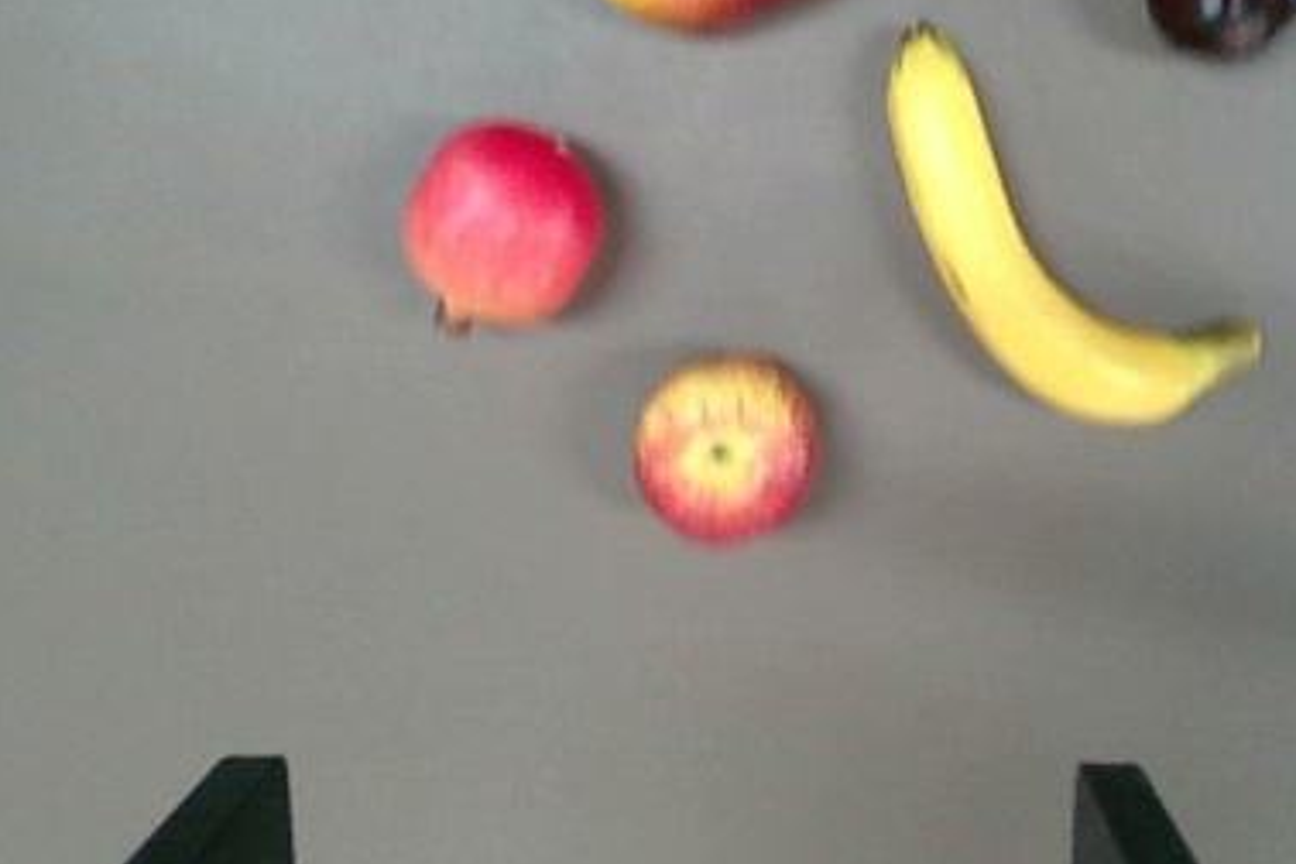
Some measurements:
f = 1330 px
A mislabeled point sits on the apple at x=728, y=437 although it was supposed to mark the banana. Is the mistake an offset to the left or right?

left

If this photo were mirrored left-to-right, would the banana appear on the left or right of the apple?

left

